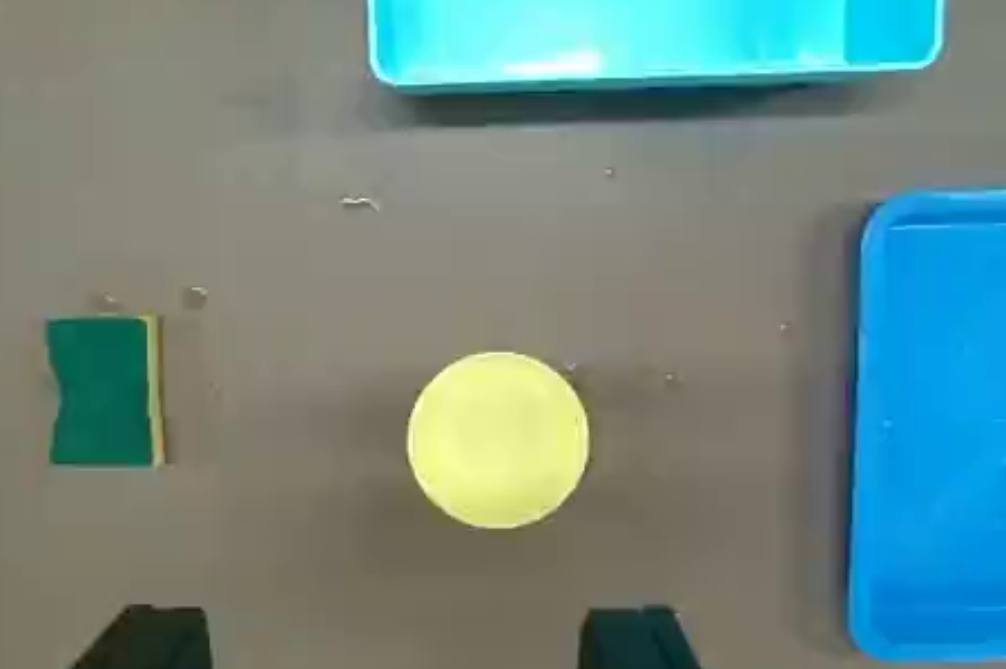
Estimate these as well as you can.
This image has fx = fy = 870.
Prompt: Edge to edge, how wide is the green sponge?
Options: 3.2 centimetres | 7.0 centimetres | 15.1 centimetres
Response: 7.0 centimetres

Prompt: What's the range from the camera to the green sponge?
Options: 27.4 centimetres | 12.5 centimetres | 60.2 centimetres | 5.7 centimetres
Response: 60.2 centimetres

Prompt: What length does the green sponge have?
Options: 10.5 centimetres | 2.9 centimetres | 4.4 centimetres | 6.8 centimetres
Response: 10.5 centimetres

